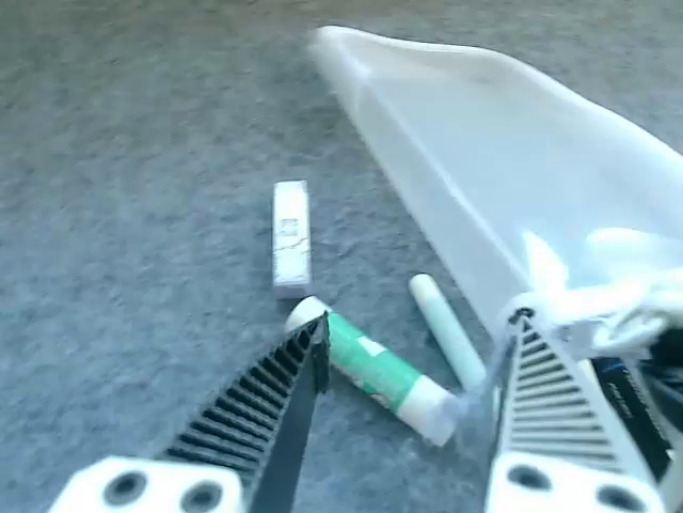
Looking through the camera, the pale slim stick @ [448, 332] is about 220 mm away.
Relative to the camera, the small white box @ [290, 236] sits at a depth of 243 mm.
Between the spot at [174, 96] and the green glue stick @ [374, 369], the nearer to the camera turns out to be the green glue stick @ [374, 369].
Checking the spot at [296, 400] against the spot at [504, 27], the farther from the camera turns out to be the spot at [504, 27].
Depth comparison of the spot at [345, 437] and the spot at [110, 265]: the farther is the spot at [110, 265].
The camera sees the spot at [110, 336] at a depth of 223 mm.
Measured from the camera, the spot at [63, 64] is 336 mm away.
